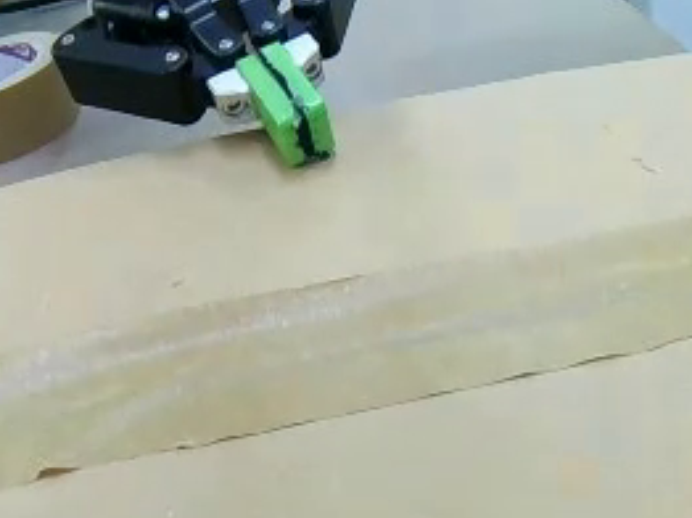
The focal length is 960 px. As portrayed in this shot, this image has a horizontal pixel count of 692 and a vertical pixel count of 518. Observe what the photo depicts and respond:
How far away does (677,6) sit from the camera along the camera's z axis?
1922 millimetres

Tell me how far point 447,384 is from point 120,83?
17.8cm

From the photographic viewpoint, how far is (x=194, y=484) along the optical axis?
0.20m

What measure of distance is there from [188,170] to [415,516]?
0.17 metres

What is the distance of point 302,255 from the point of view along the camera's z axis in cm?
27.0

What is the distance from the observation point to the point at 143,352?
9.64 inches

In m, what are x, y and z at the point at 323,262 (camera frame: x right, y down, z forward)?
(-0.006, 0.001, 0.266)

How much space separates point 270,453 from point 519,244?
0.10 m

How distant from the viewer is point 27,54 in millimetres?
628

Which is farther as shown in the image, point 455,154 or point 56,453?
point 455,154

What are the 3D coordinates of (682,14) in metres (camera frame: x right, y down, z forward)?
(0.705, -0.541, 1.925)

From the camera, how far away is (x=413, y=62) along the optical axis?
0.62 metres

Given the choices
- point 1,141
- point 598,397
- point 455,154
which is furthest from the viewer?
point 1,141

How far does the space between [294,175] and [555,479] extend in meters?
0.15

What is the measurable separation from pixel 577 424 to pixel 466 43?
1.553 ft

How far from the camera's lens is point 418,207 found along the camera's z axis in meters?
0.28

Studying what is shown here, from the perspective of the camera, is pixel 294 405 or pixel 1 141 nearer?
pixel 294 405

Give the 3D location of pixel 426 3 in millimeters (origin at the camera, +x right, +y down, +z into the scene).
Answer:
(58, -195, 711)

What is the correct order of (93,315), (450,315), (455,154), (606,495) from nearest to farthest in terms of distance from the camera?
(606,495)
(450,315)
(93,315)
(455,154)

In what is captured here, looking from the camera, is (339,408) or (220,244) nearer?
(339,408)

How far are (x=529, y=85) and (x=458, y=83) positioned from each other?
252mm

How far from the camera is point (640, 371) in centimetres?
21.4

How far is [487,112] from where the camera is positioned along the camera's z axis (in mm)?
328
